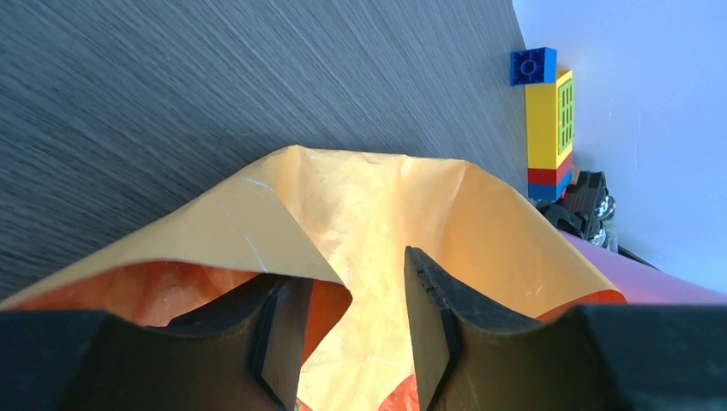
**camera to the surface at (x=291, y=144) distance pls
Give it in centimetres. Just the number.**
17.5

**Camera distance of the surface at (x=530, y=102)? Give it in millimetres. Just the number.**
398

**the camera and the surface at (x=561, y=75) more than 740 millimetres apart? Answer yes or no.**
No

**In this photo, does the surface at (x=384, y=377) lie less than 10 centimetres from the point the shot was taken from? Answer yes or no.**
No

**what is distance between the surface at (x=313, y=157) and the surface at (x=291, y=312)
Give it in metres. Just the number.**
0.089

